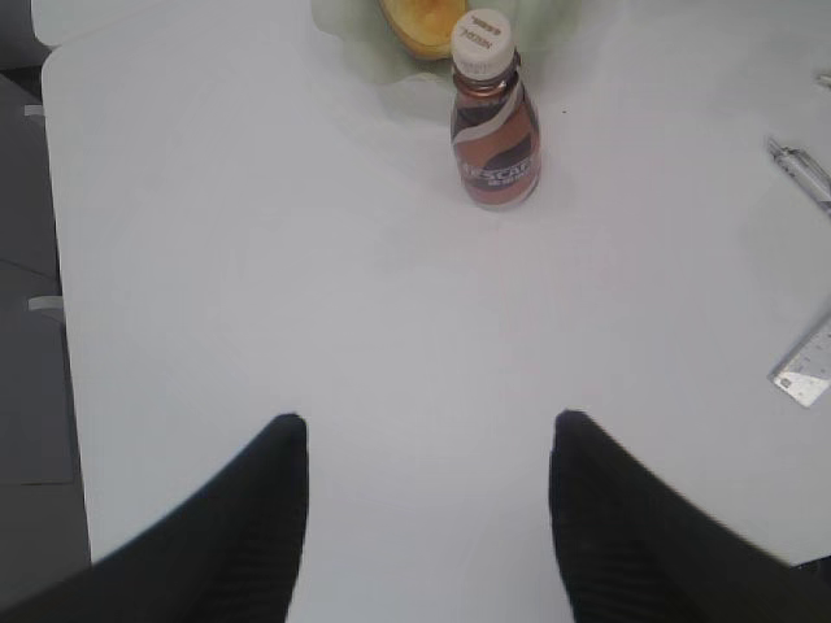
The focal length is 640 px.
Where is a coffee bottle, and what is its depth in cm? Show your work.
Pixel: (495, 129)
Edge pixels: (455, 109), (534, 109)
Apparent span = 534 - 455 = 79 px
Physical span ~ 4.9 cm
Distance = focal length * physical span / apparent span = 640 * 4.9 / 79 = 39.7 cm
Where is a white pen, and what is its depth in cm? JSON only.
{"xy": [800, 168], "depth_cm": 43.5}
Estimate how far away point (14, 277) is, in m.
1.216
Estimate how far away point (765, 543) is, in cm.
38.3
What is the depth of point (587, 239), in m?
0.453
